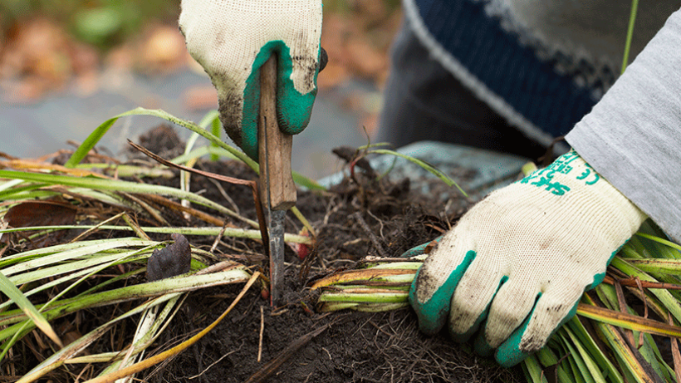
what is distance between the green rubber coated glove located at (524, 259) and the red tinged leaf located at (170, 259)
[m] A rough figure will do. Approx. 0.22 m.
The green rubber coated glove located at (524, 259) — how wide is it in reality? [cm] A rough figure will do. Approx. 9 cm.
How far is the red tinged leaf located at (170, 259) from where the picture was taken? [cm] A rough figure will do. Approx. 33 cm.
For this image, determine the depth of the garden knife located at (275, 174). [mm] Approx. 322 mm.
